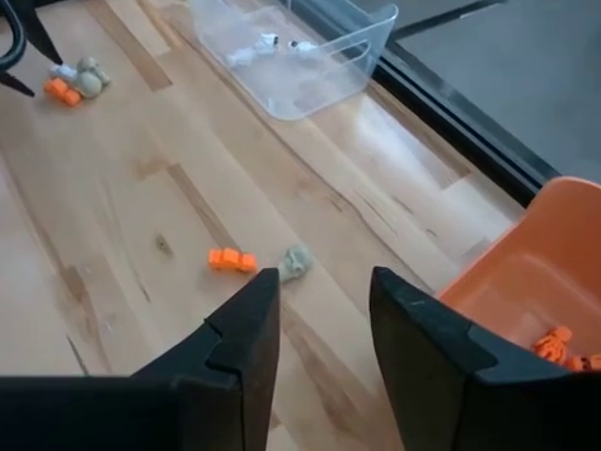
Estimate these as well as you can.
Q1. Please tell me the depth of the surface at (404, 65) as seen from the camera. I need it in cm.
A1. Somewhere near 43.2 centimetres.

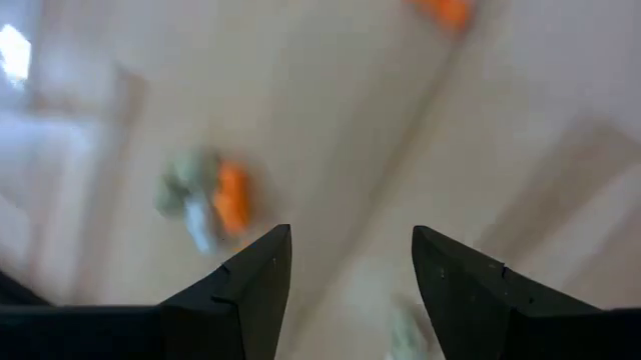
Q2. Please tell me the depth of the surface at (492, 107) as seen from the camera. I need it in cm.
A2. Somewhere near 14.3 centimetres.

